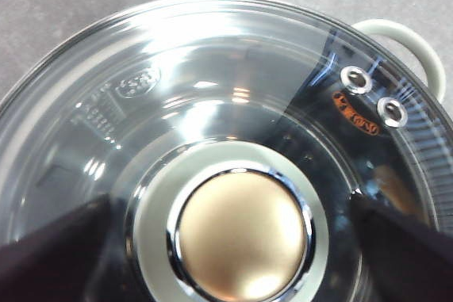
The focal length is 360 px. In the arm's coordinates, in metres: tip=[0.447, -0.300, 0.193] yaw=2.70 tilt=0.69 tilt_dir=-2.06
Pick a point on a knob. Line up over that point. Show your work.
Knob: pixel (240, 238)
Going straight down, the gripper lands at: (230, 203)
Error right in the image ≈ 0.003 m
Error up in the image ≈ -0.013 m
Image right, in the arm's axes = (cos(yaw), sin(yaw)) = (cos(2.70), sin(2.70)) = (-0.904, 0.427)
Image up, in the arm's axes = (-sin(yaw), cos(yaw)) = (-0.427, -0.904)
Move = error right * image right + error up * image up = 0.003 * (-0.904, 0.427) + (-0.013) * (-0.427, -0.904) = (0.003, 0.013) m
Target = tip + move = (0.447, -0.300) + (0.003, 0.013) = (0.450, -0.287) m
Length of the move = sqrt(0.003^2 + 0.013^2) = 0.013 m
Lined up before the move (within 0.02 m)? 0.013 < 0.02, so yes
